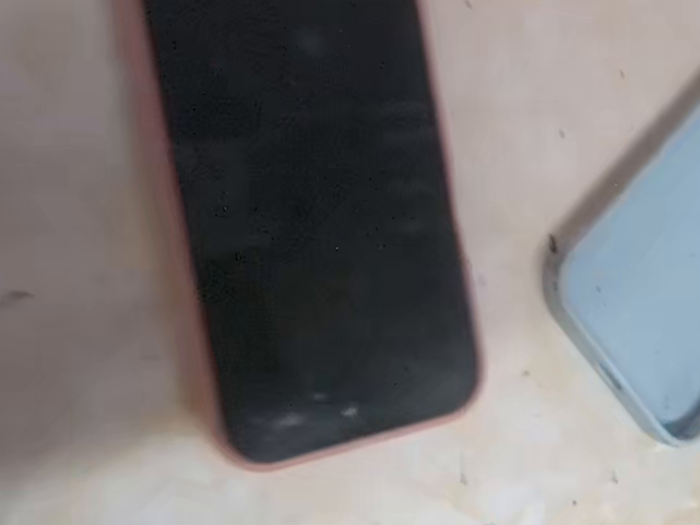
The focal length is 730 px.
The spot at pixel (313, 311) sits 0.193 m from the camera.
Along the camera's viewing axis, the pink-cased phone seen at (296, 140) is 0.197 m out.
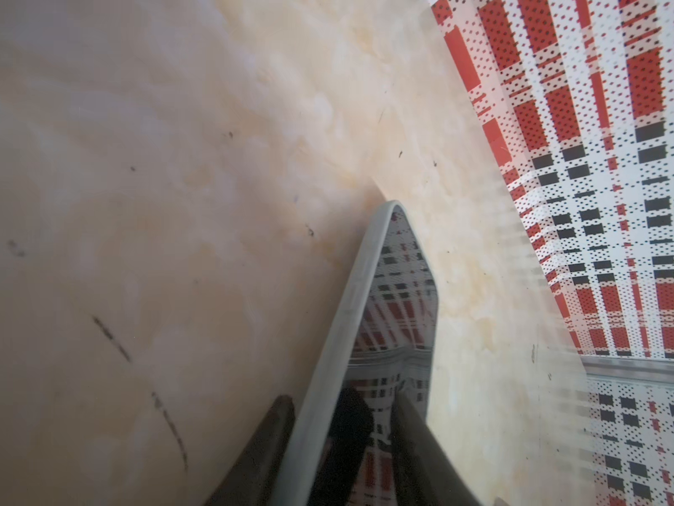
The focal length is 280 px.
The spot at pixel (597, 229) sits 0.422 m from the camera.
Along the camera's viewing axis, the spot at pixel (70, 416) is 0.067 m out.
